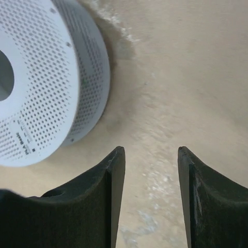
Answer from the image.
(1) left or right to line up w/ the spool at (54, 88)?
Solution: left
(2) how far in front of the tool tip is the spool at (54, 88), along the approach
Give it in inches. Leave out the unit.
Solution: 3.3
